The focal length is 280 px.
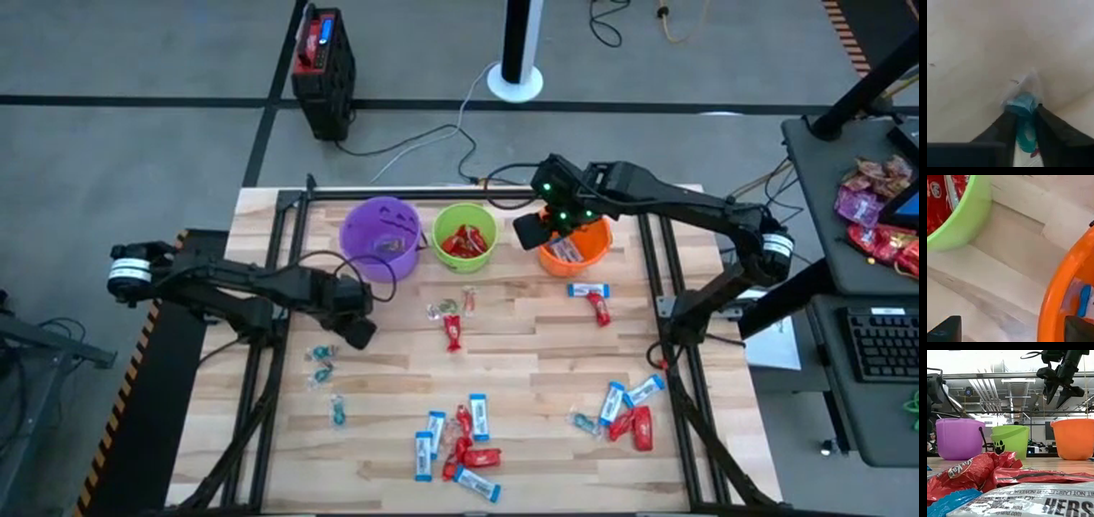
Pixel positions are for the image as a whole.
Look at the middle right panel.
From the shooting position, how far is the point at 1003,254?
305 mm

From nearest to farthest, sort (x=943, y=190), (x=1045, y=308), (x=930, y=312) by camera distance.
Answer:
(x=1045, y=308)
(x=943, y=190)
(x=930, y=312)

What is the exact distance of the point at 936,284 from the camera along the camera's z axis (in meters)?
0.314

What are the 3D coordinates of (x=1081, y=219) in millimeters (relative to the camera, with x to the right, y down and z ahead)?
(71, -39, 295)

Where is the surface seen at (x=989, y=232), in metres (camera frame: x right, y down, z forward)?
(-0.023, -0.028, 0.310)

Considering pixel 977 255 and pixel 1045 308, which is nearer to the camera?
pixel 1045 308

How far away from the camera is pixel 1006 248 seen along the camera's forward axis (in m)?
0.305

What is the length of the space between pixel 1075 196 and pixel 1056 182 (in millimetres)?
25

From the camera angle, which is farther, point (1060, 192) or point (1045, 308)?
point (1060, 192)

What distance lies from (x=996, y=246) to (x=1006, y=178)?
0.240 ft

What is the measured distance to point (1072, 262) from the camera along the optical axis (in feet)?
0.525

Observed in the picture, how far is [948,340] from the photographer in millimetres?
78

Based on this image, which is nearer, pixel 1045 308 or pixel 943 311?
pixel 1045 308

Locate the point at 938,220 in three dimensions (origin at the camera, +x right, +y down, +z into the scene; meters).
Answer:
(-0.074, -0.039, 0.288)

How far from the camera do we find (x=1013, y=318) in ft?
0.974

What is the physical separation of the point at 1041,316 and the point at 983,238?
16.6 centimetres

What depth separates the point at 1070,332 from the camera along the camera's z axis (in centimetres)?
10.2

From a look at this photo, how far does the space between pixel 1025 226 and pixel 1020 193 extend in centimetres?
3.6

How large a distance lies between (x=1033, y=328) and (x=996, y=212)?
130 millimetres

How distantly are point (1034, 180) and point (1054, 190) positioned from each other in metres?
0.024

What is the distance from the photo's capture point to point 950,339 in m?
0.079

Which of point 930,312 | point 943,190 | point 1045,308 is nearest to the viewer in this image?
point 1045,308

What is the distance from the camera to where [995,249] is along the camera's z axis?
30.7 centimetres
